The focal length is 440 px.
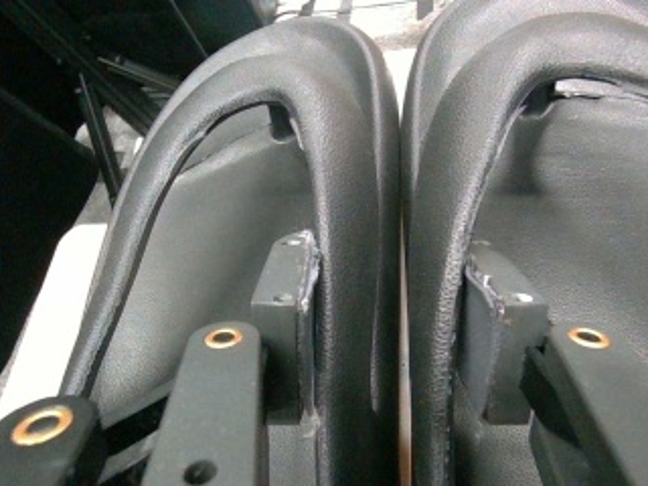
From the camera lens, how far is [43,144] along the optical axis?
3.904 ft

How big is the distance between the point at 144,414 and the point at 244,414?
2.2 centimetres

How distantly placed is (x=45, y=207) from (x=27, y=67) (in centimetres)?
35.9

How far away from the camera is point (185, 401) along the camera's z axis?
60mm

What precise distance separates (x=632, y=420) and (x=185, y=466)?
0.181 ft

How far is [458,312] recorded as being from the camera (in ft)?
0.284

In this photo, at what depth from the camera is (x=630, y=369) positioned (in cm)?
6.2

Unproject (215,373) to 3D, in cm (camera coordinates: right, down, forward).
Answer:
(-1.6, 1.9, 6.5)

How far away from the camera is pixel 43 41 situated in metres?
1.131

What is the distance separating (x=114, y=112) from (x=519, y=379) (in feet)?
5.019

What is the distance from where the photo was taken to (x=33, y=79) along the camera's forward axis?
1.172m

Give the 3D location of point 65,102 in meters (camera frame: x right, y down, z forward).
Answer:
(-0.726, -0.397, 1.266)

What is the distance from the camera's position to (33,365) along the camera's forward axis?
410 mm

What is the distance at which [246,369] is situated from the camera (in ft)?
0.215

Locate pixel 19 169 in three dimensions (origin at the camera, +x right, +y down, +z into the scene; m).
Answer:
(-0.763, -0.186, 1.132)

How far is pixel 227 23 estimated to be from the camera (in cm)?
102.4
